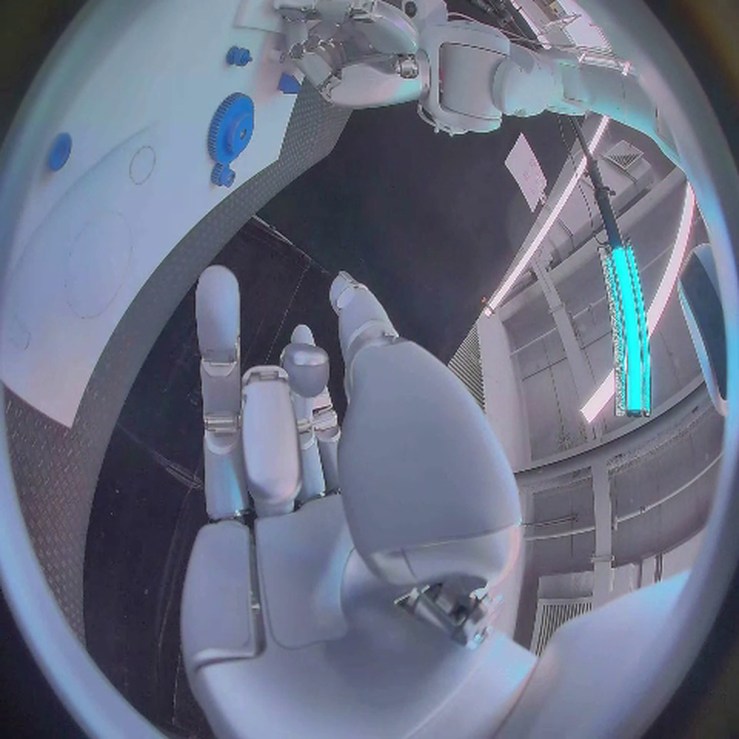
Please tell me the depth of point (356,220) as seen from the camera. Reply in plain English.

I'd say 83.3 centimetres.

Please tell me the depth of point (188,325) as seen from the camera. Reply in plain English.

I'd say 56.5 centimetres.

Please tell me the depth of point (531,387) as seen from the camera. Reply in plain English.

I'd say 231.1 centimetres.

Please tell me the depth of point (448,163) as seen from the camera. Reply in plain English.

I'd say 72.2 centimetres.

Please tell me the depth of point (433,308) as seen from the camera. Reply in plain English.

I'd say 106.7 centimetres.

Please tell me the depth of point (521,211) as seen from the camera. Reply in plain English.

I'd say 80.8 centimetres.

